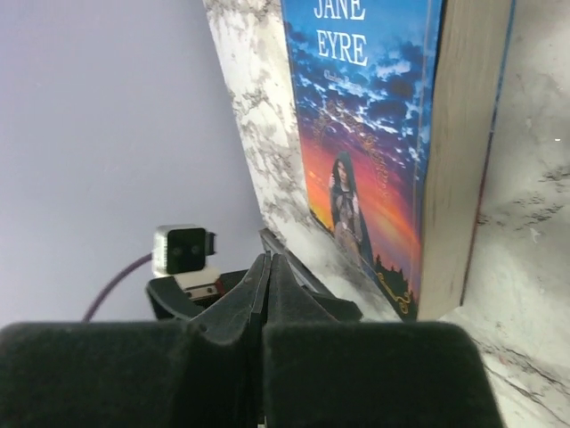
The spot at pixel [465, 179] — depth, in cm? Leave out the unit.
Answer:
15.3
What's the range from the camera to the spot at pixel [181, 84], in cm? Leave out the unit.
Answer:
54.7
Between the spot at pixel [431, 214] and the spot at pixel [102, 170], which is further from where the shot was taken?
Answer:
spot at pixel [102, 170]
